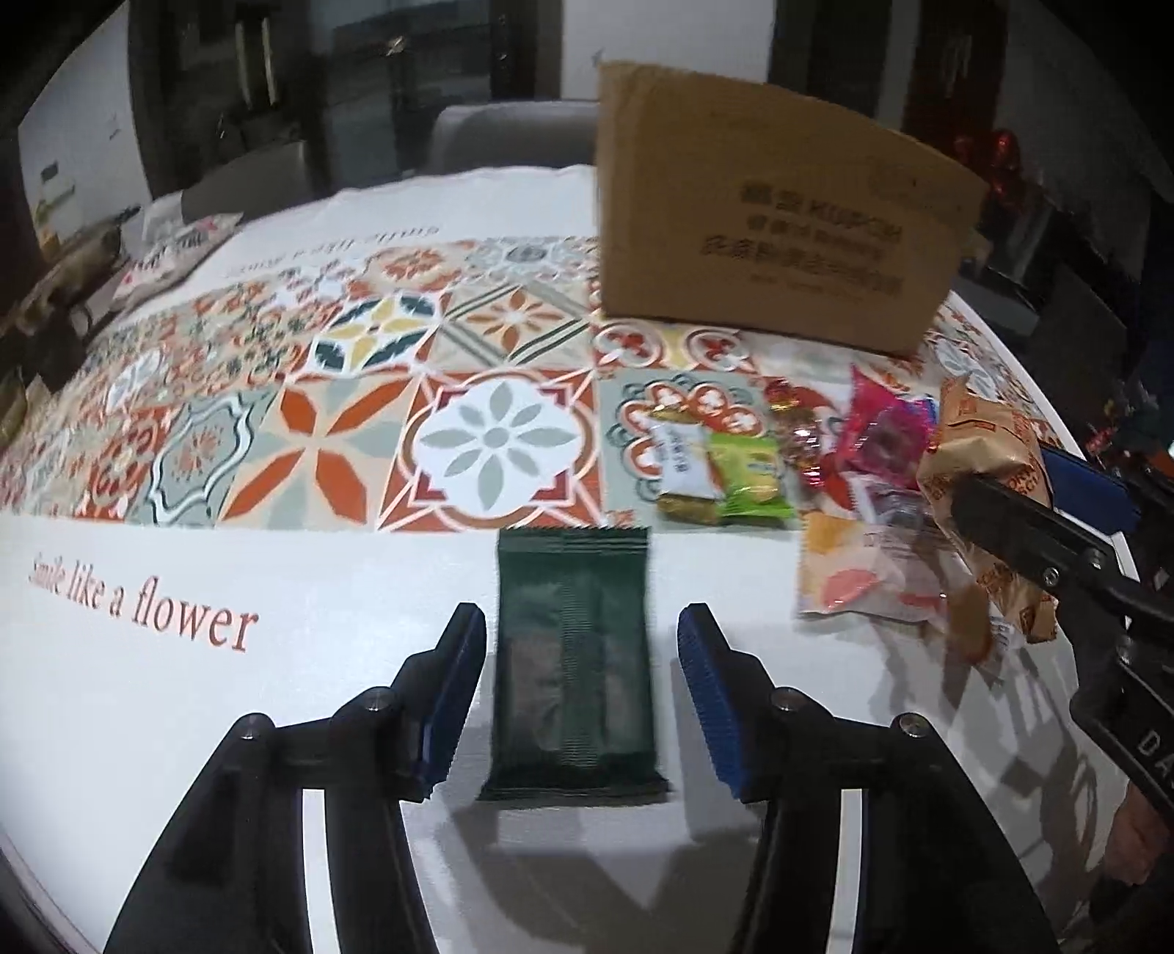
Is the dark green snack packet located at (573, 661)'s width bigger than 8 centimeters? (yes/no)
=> No.
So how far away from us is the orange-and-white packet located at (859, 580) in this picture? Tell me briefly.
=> Looks like 13.1 centimeters.
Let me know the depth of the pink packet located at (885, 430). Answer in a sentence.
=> That's 17.5 centimeters.
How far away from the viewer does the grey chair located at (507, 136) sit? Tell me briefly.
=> Somewhere near 49.5 centimeters.
